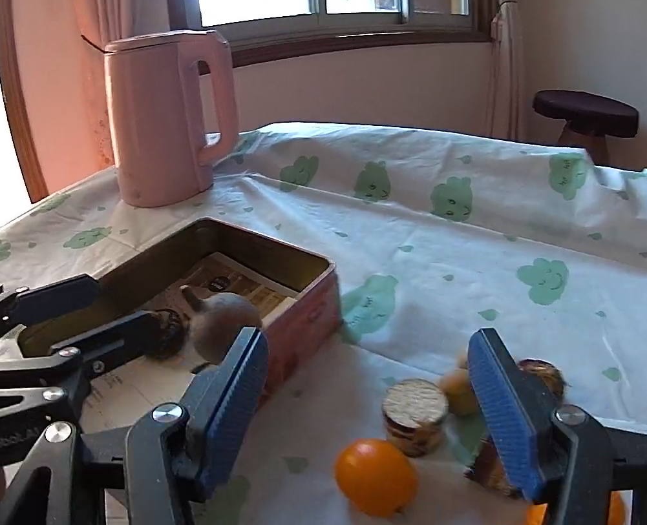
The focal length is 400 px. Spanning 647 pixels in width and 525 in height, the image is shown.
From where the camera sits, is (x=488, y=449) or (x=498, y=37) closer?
(x=488, y=449)

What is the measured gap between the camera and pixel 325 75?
4.580 ft

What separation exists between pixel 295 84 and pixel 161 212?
1.05 metres

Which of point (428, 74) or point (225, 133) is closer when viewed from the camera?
point (225, 133)

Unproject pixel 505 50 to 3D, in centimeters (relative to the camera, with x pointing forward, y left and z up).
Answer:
(185.6, -102.3, 120.7)

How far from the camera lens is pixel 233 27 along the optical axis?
115.2 cm

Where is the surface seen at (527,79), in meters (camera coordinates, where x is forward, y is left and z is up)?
(2.078, -1.275, 1.158)

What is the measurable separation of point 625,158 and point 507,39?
1.02 m

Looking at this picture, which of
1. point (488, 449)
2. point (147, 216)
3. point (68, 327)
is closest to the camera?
point (488, 449)

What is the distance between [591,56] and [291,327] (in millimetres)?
2474

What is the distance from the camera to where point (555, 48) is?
184.3 cm

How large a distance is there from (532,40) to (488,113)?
23.26 inches

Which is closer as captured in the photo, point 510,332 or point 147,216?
point 510,332

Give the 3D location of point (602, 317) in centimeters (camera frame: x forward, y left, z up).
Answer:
(23.8, -20.3, -4.5)

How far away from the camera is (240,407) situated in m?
0.10

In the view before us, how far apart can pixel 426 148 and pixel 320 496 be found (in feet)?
1.18

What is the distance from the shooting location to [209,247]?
0.35m

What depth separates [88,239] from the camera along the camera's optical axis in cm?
42.5

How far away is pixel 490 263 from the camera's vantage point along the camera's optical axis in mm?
315

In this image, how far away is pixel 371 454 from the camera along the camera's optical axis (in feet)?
0.53

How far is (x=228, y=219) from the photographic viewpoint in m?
0.43

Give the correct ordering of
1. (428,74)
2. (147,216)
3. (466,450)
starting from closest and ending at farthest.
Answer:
(466,450) → (147,216) → (428,74)

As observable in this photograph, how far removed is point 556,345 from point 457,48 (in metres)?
2.01
